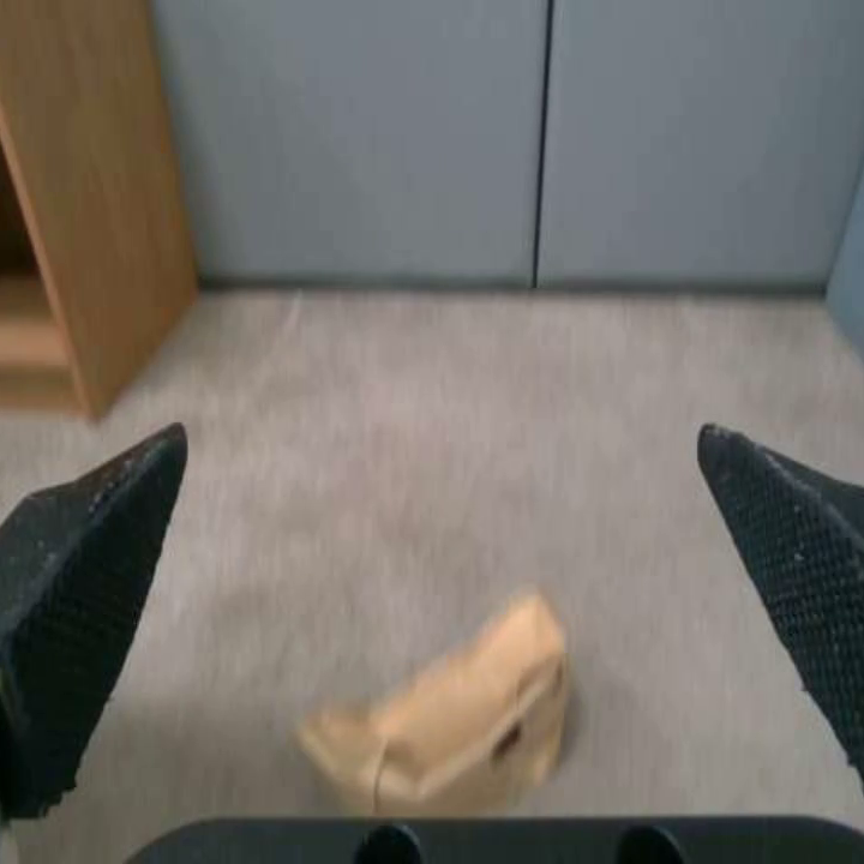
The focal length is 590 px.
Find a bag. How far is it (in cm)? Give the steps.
Location: (460, 727)
Edges: (340, 799), (569, 669)
Apparent span = √((569 − 340)² + (799 − 669)²) = 263 px
Actual span ≈ 15.1 cm
Distance from the camera = focal length × actual span / apparent span = 590 × 15.1 / 263 = 33.9 cm
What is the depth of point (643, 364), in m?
0.694
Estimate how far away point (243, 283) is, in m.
0.926
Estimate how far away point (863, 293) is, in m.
0.702
